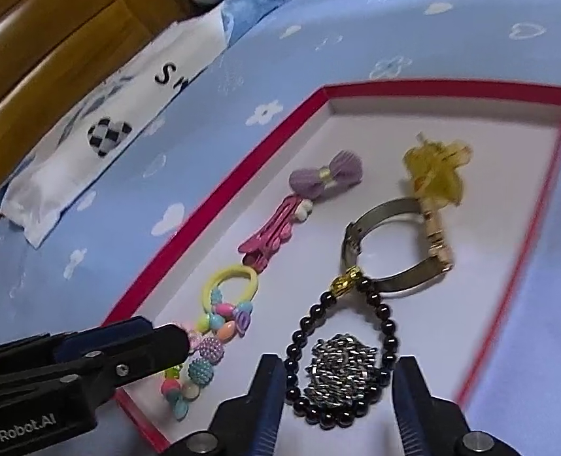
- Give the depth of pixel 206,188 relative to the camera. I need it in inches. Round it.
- That's 14 inches.
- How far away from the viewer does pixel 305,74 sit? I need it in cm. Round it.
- Around 43 centimeters.
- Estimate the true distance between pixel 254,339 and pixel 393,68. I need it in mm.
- The distance is about 276 millimeters.
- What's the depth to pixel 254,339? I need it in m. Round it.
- About 0.21 meters.
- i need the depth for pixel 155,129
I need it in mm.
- Estimated at 573 millimeters.
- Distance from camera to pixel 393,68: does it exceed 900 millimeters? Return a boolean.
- False
